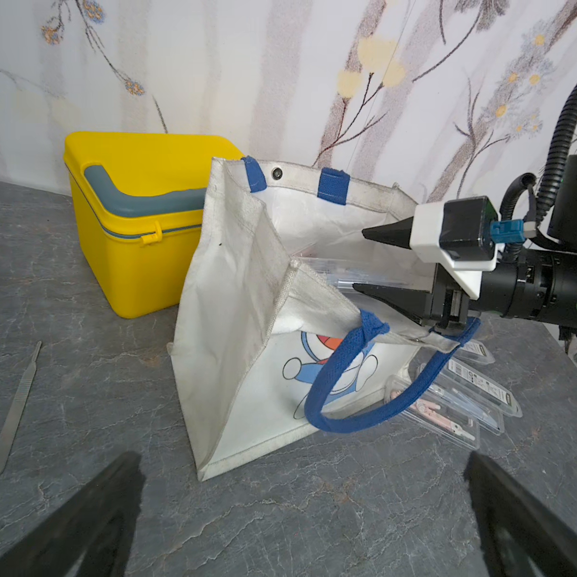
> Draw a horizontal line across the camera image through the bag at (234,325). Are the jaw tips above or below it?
The jaw tips appear below the bag at (234,325) in the camera image.
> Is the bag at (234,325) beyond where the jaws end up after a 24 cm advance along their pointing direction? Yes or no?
no
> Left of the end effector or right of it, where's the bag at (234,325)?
Easy: left.
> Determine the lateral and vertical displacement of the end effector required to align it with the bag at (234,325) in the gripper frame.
It's 5.8 cm to the left and 6.3 cm down.
